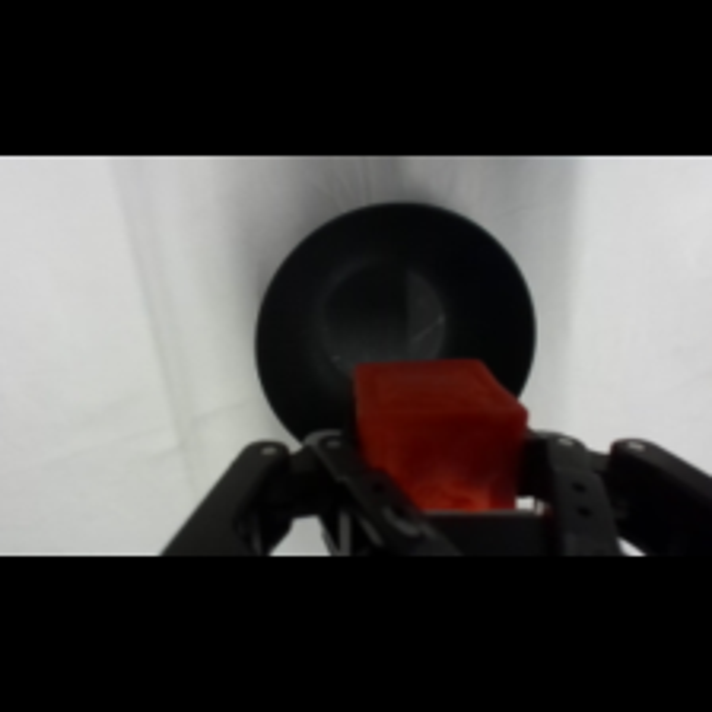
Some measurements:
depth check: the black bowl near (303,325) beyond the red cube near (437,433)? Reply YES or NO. YES
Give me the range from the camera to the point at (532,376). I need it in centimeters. 31.6
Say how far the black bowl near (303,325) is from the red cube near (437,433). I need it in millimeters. 181
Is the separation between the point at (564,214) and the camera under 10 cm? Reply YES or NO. NO
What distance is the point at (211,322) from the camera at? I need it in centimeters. 29.1
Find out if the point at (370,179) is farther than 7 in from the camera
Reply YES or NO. YES
